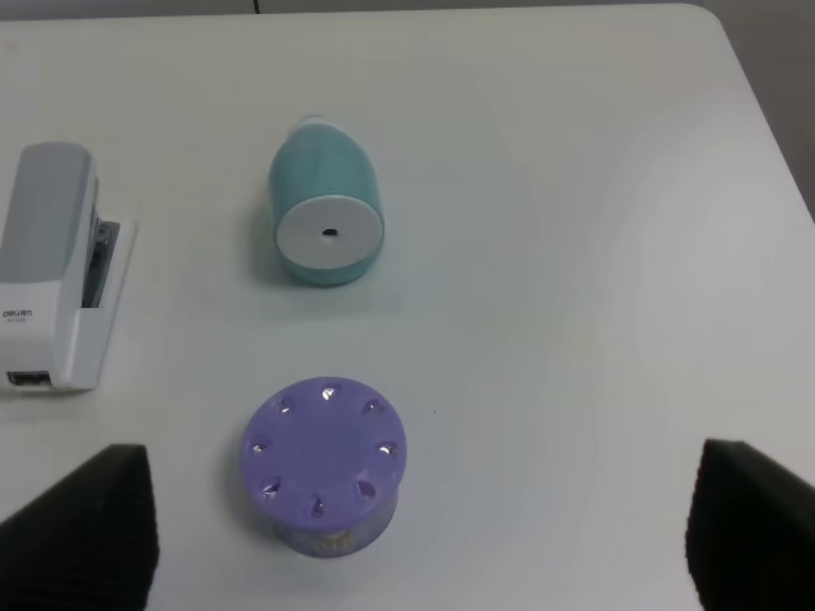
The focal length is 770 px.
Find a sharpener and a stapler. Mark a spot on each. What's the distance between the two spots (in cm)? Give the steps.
Sharpener: at (327, 214), depth ≈ 41.5 cm
Stapler: at (51, 266), depth ≈ 40.9 cm
Gap across the image ≈ 14.6 cm
Depth gap = 41.5 - 40.9 = 0.6 cm
Straight-line distance = √(gap across the image² + depth gap²) = √(14.6² + 0.6²) = 14.6 cm
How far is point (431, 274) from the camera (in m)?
0.487
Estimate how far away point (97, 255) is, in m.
0.474
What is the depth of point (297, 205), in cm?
40.6
